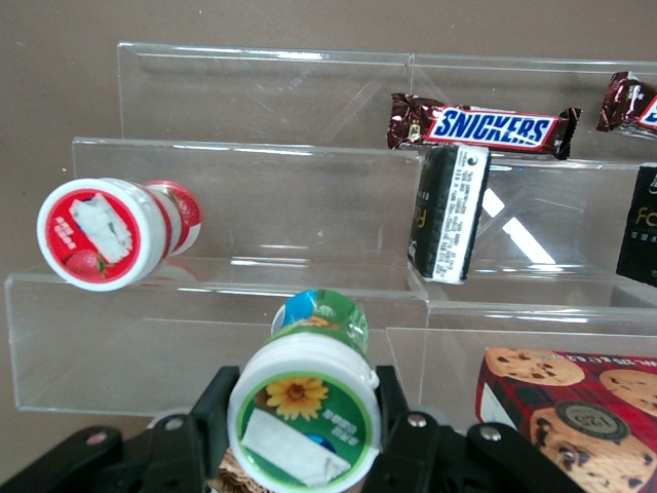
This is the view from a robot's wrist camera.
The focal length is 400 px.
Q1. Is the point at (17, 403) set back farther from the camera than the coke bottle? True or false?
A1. No coke bottle in this image

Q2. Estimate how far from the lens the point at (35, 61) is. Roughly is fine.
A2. 334mm

